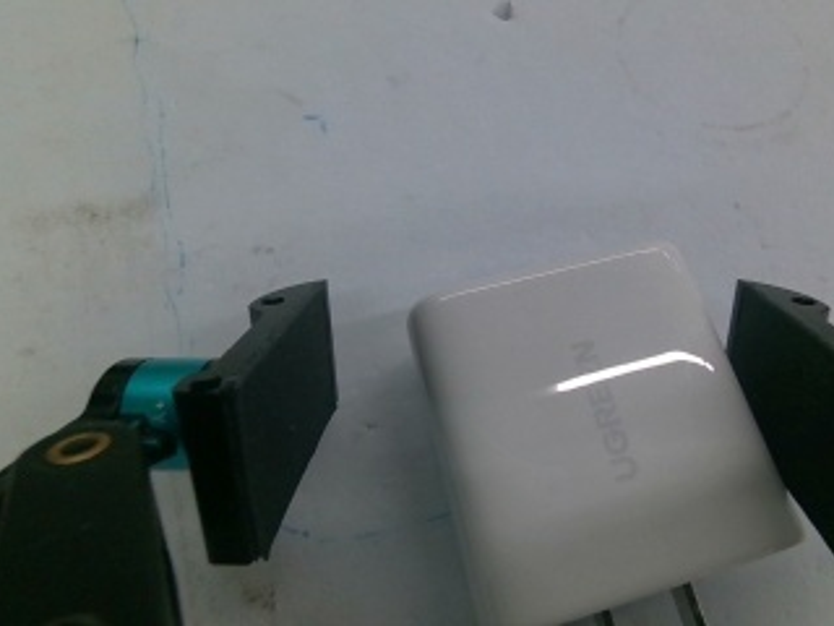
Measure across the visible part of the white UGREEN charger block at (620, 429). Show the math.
True span ≈ 4.5 cm
Endpoints: (446, 472), (745, 400)
Span in pixels = √((745 − 446)² + (472 − 400)²) = 308 px
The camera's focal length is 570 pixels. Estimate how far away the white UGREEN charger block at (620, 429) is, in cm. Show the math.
Distance from the camera = focal length × true span / span in pixels = 570 × 4.5 / 308 = 8.3 cm
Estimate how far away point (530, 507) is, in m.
0.08
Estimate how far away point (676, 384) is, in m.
0.08
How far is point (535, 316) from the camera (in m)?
0.09
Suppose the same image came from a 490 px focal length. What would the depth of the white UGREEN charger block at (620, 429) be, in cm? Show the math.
Distance from the camera = focal length × true span / span in pixels = 490 × 4.5 / 308 = 7.2 cm
